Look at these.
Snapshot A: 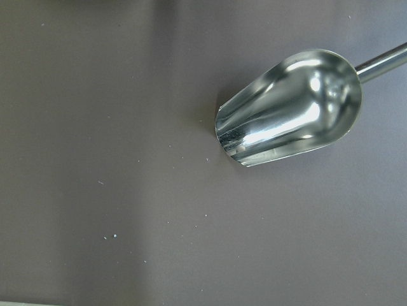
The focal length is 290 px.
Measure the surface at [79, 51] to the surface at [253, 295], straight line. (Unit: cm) 33.0 cm
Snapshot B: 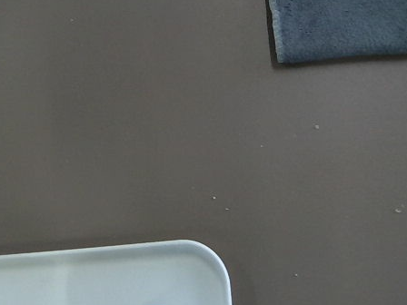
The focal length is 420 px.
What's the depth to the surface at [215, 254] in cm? 30.8 cm
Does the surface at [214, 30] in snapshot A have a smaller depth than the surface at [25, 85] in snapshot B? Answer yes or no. yes
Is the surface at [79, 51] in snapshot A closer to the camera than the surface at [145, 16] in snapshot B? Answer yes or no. yes
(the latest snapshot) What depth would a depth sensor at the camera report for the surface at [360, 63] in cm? 32.3 cm
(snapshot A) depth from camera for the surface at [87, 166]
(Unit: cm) 31.6 cm
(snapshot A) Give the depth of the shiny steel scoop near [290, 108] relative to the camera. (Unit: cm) 30.3 cm
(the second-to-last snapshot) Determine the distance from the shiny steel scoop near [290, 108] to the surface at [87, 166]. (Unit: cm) 22.3 cm
